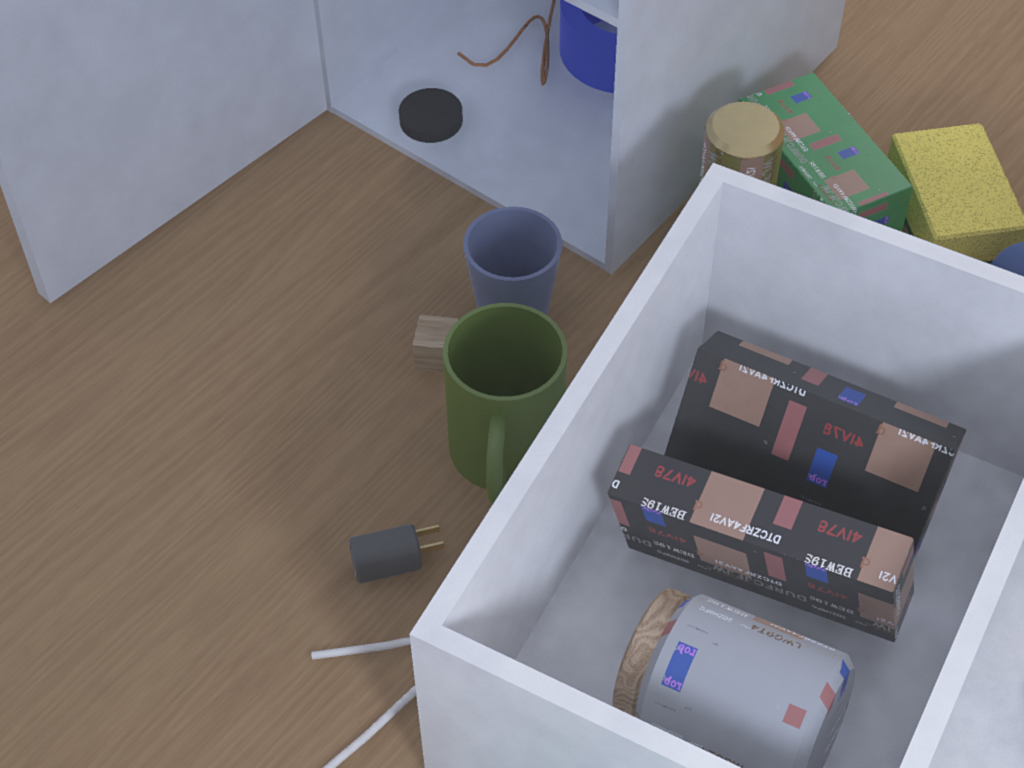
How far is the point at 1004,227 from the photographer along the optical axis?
1.220 metres

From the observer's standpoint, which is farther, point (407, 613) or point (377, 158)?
point (377, 158)

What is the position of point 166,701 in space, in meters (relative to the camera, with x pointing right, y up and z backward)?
(-0.211, -0.194, -1.046)

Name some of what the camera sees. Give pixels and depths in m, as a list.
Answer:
- cap (430, 115): 1.326 m
- cube (431, 342): 1.178 m

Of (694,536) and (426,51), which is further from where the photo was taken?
(426,51)

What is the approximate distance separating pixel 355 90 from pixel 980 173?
48.5cm

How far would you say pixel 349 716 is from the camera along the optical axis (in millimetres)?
1039

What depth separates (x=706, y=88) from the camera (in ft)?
3.993

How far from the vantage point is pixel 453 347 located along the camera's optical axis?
3.603 ft

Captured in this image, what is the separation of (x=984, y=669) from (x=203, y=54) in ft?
2.197

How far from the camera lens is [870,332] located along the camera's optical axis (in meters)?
1.106

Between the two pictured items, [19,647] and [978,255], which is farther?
[978,255]

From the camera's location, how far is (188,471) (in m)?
1.148

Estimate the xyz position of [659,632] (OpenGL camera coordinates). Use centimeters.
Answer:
(8.2, -13.8, -94.8)

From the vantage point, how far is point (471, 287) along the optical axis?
1244mm

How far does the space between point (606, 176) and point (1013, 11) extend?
0.394 m

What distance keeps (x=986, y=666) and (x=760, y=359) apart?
9.25 inches

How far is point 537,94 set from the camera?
135.5cm
